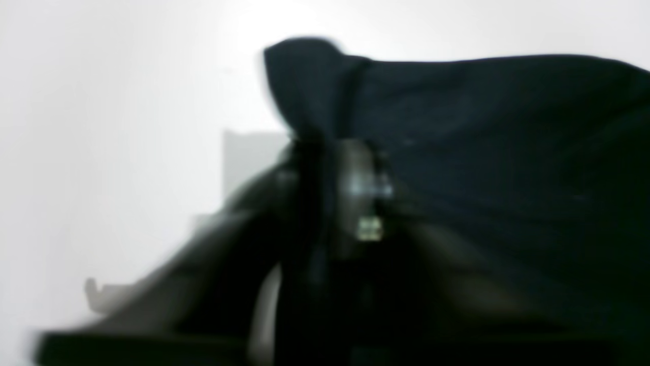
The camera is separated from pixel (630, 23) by 0.13 metres.
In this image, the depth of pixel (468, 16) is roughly 0.13 metres.
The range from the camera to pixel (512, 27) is 0.13 metres.
